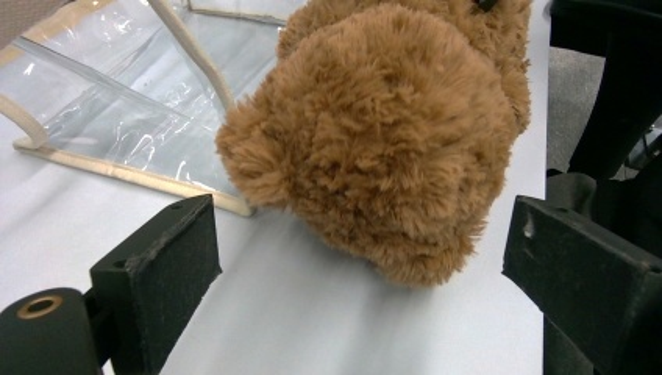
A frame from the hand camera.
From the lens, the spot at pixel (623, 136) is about 45.2 centimeters away.
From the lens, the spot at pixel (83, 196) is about 24.0 centimeters away.
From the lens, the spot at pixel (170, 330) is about 7.2 centimeters away.
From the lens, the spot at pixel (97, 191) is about 24.3 centimeters away.
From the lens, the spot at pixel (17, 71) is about 32.2 centimeters away.
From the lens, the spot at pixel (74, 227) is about 22.5 centimeters away.
